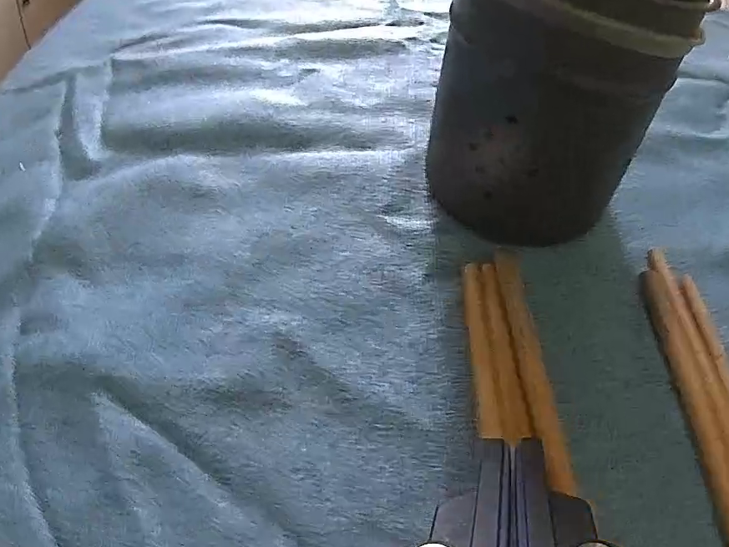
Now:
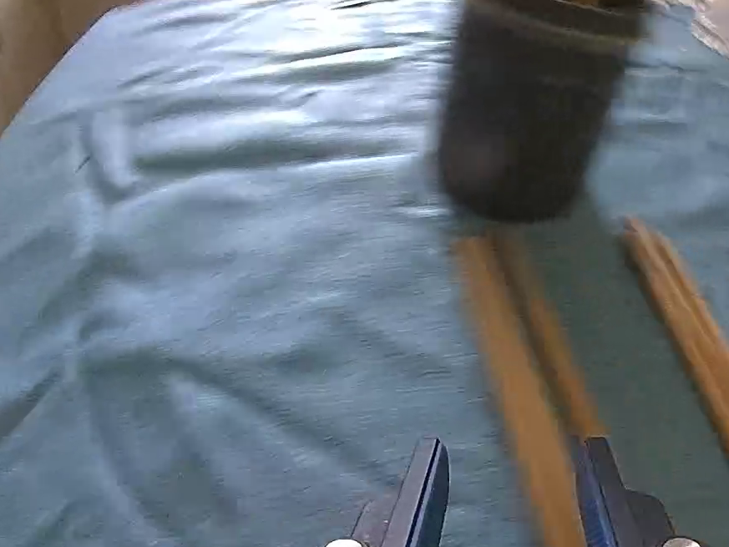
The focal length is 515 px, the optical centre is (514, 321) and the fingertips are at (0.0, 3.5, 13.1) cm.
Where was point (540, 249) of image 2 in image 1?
[543, 281]
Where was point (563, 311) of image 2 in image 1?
[560, 363]
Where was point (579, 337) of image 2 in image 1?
[575, 397]
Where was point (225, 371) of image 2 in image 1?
[155, 397]
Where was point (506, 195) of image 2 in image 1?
[510, 210]
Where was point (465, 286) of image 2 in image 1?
[443, 321]
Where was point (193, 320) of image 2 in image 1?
[130, 330]
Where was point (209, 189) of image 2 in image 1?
[176, 173]
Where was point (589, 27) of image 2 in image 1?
[622, 15]
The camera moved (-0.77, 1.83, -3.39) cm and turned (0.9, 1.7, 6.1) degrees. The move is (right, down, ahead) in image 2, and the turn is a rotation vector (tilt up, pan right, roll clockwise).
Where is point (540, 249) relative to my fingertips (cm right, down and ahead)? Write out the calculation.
Match in image 1: (543, 281)
Lens distortion: small
Corrected for the turn = (543, 281) rotated by (-0.9, -1.7, -6.1) degrees = (524, 287)
Shift in y = 287 − 249 = 38 px
Pixels from centre = 287 − 321 = -34 px
Depth = (focal length × move down − pixels from centre × move ahead) / shift = (515 × 1.83 − (-34) × (-3.39)) / 38 = (942.45 − 115.26) / 38 = 827.19 / 38 = 21.8 cm
Right of the camera = (x − centre x) × depth / focal length = (540 − 514) × 21.8 / 515 = 1.1 cm
Down from the camera = (y − centre y) × depth / focal length = (249 − 321) × 21.8 / 515 = -3.0 cm
From the fingertips = (right, down, depth) − fingertips = (1.1, -3.0, 21.8) − (0.0, 3.5, 13.1) = (1.1, -6.5, 8.7) cm
Would the fingertips close on that exact spot? no
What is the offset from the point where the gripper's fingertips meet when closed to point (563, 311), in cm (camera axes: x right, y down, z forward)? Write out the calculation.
Match in image 1: (560, 363)
Lens distortion: small
Corrected for the turn = (560, 363) rotated by (-0.9, -1.7, -6.1) degrees = (549, 367)
Shift in y = 367 − 311 = 56 px
Pixels from centre = 367 − 321 = 46 px
Depth = (focal length × move down − pixels from centre × move ahead) / shift = (515 × 1.83 − 46 × (-3.39)) / 56 = (942.45 − (-155.94)) / 56 = 1098.39 / 56 = 19.6 cm
Right of the camera = (x − centre x) × depth / focal length = (563 − 514) × 19.6 / 515 = 1.9 cm
Down from the camera = (y − centre y) × depth / focal length = (311 − 321) × 19.6 / 515 = -0.4 cm
From the fingertips = (right, down, depth) − fingertips = (1.9, -0.4, 19.6) − (0.0, 3.5, 13.1) = (1.9, -3.9, 6.5) cm
Would the fingertips close on that exact spot? no
